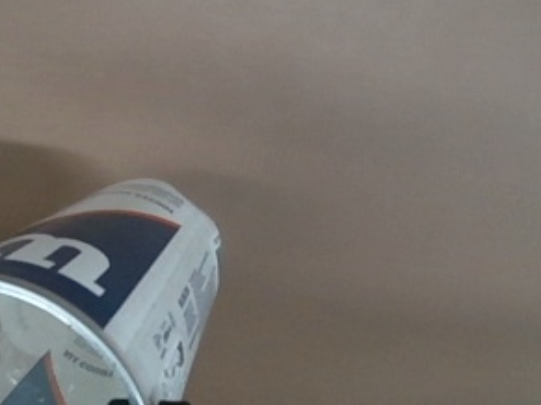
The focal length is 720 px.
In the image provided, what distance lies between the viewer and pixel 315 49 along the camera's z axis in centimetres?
42.1

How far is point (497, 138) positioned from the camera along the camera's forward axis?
1.653 feet

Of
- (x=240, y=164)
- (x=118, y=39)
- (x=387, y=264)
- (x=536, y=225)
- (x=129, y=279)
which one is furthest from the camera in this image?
(x=536, y=225)

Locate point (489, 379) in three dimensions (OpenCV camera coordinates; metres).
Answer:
(0.169, 0.138, 0.582)

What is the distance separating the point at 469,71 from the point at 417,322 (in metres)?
0.18

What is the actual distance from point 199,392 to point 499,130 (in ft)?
0.87

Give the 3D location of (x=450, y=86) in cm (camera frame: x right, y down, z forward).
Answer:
(11.3, -7.4, 47.3)

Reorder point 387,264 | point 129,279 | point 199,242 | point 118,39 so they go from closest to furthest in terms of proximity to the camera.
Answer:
point 129,279 → point 199,242 → point 118,39 → point 387,264

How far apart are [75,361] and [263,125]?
22.5 cm

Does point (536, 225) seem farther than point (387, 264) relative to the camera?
Yes

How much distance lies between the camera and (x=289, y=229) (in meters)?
0.45

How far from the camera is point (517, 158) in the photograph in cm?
51.9

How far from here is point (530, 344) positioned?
58.9 cm

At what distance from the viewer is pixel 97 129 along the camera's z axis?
0.38 meters

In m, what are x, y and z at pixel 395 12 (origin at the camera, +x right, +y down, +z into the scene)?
(0.073, -0.113, 0.437)

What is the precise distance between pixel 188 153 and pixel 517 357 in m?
0.34

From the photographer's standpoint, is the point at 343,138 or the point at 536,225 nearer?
the point at 343,138

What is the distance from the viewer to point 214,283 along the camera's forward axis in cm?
25.5

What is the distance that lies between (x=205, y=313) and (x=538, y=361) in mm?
449

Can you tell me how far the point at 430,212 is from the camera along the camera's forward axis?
50.0cm

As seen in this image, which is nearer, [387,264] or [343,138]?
[343,138]

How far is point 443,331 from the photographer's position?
21.33 inches

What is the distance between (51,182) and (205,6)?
0.12 m
